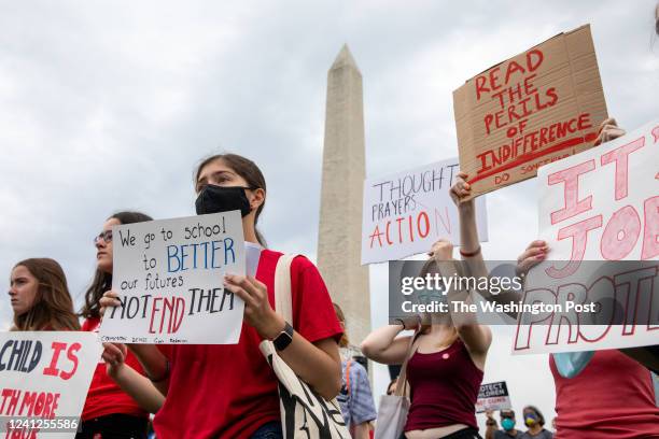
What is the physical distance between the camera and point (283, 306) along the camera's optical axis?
2.10m

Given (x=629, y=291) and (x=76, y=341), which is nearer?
(x=629, y=291)

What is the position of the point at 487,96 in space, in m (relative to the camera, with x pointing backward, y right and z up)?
(-3.12, 0.75, 0.58)

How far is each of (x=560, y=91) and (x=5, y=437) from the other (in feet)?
9.33

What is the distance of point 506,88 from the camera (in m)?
3.04

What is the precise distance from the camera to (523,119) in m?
2.91

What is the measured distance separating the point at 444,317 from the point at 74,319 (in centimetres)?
196

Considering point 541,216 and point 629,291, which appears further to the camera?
point 541,216

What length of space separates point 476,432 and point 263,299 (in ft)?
5.17

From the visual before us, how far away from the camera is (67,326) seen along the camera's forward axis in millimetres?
3498

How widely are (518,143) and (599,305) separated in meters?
1.11

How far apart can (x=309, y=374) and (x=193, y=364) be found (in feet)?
1.33

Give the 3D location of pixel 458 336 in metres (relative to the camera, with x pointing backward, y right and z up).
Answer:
(-3.18, 0.62, -0.56)

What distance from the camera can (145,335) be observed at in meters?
2.12

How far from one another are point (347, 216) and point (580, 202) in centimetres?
1152

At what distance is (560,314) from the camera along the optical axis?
2.04 m

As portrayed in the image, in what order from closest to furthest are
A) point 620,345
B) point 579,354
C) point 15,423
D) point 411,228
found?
1. point 620,345
2. point 579,354
3. point 15,423
4. point 411,228

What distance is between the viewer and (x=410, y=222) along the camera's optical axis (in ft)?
15.2

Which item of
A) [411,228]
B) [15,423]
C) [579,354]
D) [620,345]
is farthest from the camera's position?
[411,228]

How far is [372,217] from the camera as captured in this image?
4.93 m

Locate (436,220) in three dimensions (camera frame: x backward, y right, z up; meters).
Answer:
(-4.49, 0.73, 0.00)

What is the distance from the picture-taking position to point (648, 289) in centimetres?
184

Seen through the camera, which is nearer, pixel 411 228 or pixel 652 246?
pixel 652 246
